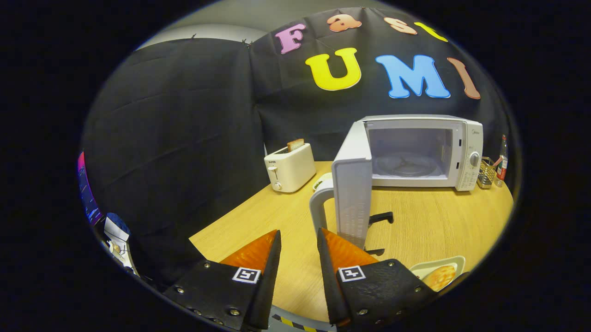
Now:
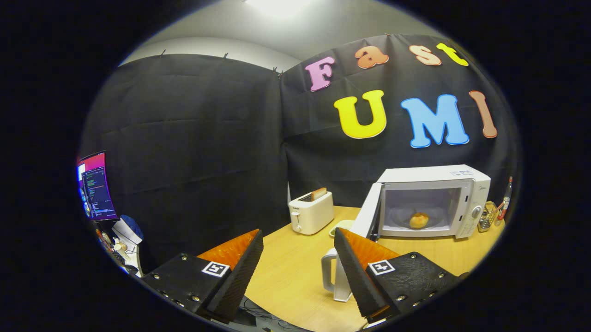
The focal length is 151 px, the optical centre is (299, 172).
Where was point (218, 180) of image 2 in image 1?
[190, 150]
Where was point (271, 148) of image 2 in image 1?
[242, 111]
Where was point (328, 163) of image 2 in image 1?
[304, 120]
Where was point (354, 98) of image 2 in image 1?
[326, 55]
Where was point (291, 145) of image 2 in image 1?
[263, 106]
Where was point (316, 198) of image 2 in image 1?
[293, 149]
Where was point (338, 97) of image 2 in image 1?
[310, 55]
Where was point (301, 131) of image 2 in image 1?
[272, 91]
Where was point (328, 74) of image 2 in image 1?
[299, 37]
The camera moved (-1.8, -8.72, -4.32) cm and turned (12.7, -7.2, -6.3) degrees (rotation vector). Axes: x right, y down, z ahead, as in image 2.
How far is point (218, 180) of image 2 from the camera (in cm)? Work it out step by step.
Match in image 1: (190, 150)
Lens distortion: too large to triangulate
Estimated depth ≈ 73.5 cm
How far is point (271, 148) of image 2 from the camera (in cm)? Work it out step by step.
Match in image 1: (242, 111)
Lens distortion: too large to triangulate
Estimated depth ≈ 98.8 cm
